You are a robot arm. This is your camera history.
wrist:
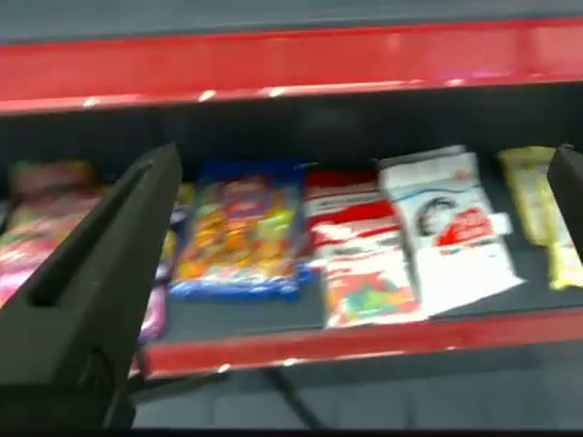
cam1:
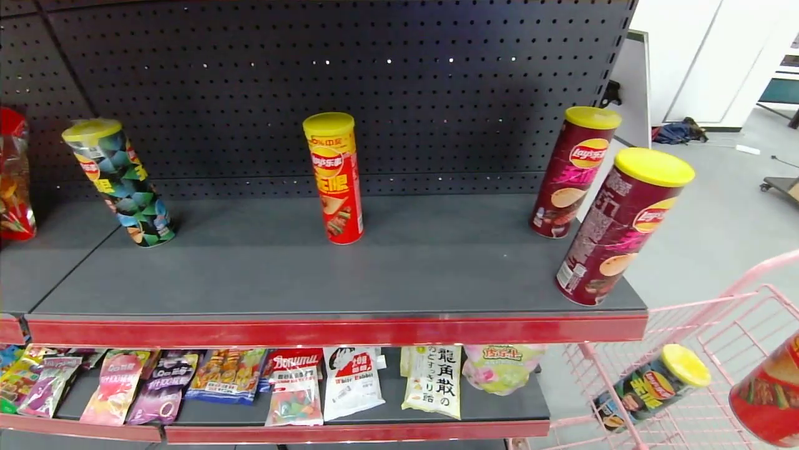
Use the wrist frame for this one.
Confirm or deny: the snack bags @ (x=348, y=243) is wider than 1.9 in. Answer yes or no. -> yes
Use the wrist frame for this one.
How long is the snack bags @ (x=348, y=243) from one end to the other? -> approx. 6 in
